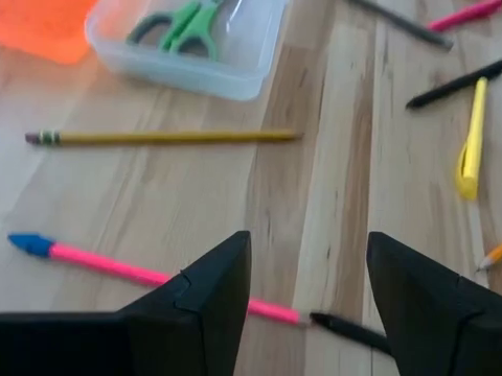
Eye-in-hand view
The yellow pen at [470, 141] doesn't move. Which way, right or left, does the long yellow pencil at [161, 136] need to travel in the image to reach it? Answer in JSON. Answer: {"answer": "right"}
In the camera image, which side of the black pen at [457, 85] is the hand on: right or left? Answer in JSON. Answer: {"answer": "left"}
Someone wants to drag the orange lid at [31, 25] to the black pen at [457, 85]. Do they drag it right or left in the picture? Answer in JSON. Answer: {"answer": "right"}
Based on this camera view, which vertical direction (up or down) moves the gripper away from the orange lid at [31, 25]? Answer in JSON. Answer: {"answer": "down"}
